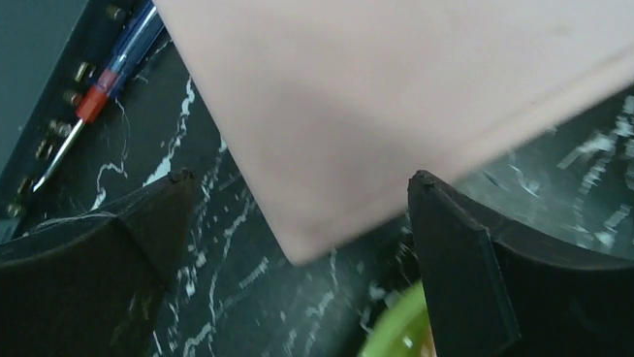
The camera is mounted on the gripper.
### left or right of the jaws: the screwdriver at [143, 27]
left

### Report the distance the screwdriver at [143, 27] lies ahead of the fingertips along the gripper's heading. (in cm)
The screwdriver at [143, 27]: 17.1 cm.

